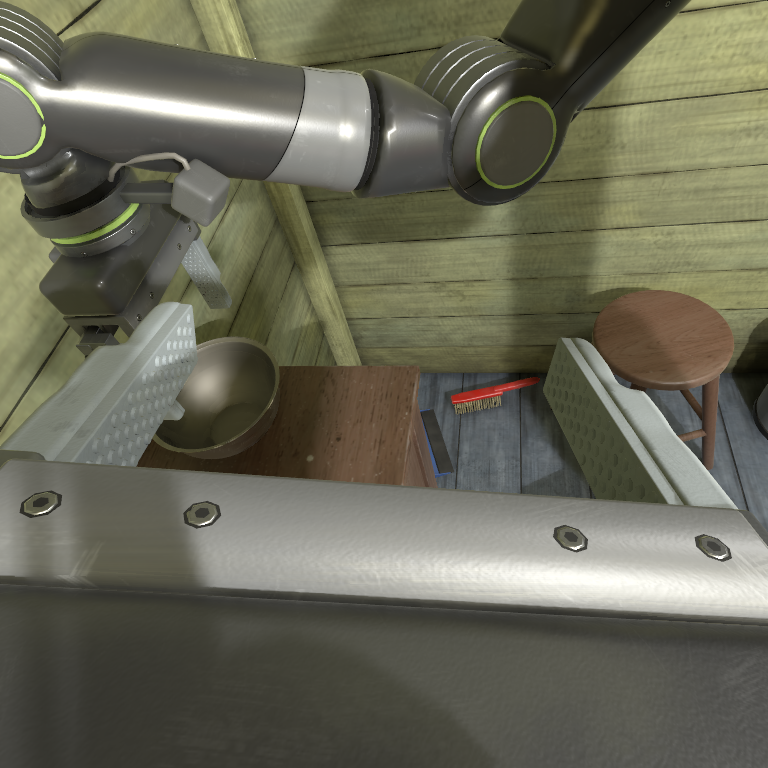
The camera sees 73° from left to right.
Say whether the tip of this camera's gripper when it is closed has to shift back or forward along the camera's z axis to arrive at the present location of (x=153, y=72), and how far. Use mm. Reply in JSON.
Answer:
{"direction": "forward", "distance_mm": 108}

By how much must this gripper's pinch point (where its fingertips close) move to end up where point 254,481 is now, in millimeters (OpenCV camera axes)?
(-16, 25, -88)

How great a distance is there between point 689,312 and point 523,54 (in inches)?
42.74

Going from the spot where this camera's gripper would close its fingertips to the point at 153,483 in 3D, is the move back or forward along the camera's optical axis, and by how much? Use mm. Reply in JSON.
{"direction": "back", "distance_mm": 90}

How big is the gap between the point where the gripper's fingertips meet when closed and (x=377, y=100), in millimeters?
226

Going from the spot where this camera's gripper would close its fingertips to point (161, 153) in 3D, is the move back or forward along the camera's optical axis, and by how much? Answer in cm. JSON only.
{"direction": "forward", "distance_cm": 12.1}

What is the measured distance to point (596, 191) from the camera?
118.5cm

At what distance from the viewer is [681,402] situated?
1.576 metres

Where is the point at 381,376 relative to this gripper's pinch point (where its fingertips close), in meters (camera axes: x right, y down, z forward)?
(-0.002, -0.001, 0.652)

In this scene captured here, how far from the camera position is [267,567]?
2.50 inches

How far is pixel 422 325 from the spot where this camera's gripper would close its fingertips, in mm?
1478

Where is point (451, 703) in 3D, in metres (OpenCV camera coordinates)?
(0.007, 0.031, 0.051)

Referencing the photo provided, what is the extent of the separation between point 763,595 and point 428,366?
172.7 cm

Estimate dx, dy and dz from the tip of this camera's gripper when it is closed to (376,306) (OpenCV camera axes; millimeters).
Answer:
(-20, -225, 1425)

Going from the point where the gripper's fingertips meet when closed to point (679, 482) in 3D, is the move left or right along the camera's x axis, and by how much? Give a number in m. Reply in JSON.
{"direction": "right", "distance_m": 0.062}

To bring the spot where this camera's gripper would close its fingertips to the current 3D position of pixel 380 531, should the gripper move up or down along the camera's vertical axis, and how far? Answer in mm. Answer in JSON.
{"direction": "down", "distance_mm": 31}

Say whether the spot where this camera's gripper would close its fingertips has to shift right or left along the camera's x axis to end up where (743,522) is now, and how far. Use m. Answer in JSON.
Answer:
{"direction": "right", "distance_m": 0.057}

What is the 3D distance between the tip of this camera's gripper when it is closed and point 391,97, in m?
0.222

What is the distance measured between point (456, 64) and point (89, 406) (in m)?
0.333

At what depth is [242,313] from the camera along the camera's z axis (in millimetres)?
1132
